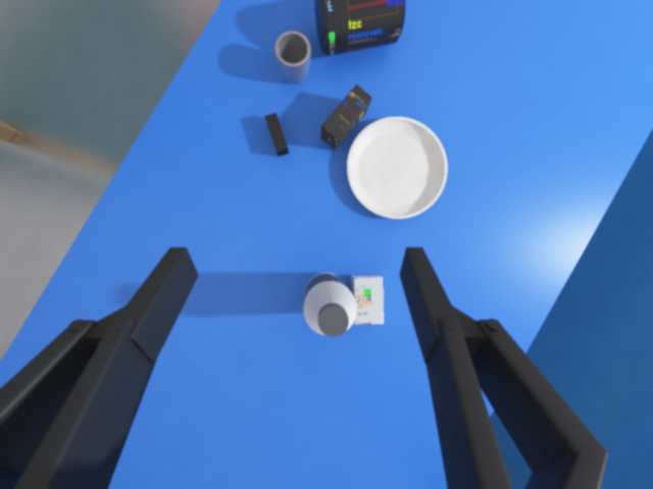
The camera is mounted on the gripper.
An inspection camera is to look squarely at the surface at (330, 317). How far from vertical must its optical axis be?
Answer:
0 deg
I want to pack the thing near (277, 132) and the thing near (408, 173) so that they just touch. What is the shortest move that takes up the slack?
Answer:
3.5 inches
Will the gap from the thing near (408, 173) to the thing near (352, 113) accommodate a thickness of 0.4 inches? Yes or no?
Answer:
yes
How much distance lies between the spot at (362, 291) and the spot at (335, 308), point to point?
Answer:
5.3 inches
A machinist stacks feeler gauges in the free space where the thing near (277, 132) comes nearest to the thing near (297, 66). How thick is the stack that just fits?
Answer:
2.1 inches
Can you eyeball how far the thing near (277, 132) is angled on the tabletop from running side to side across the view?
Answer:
72 deg
